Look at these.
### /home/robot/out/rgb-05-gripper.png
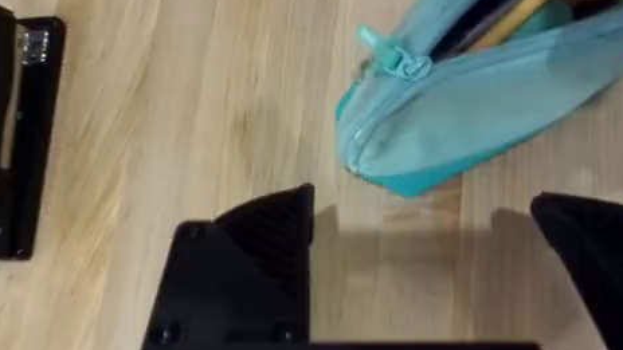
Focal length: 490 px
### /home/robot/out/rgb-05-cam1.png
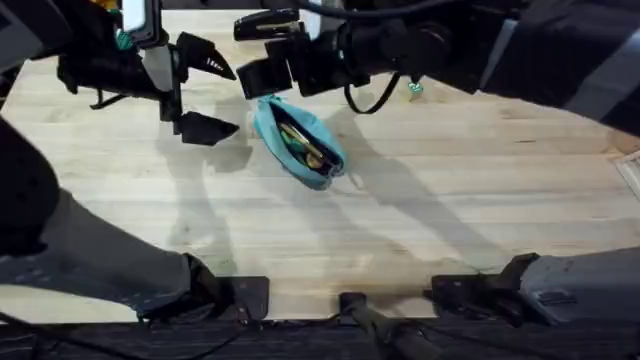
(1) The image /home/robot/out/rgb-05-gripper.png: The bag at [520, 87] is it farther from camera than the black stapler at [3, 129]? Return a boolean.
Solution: false
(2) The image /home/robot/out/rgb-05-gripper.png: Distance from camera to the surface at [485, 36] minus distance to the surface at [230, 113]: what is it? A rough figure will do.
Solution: -68 millimetres
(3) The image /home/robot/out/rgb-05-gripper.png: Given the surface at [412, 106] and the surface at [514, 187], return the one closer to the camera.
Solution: the surface at [412, 106]
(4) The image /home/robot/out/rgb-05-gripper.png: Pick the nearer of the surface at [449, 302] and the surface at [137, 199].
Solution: the surface at [449, 302]
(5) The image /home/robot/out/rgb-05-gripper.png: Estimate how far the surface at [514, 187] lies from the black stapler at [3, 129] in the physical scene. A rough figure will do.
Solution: 340 millimetres
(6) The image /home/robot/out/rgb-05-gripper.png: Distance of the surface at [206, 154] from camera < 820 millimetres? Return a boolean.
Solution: true
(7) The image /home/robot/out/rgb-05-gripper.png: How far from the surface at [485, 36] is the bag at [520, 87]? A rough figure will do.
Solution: 49 millimetres
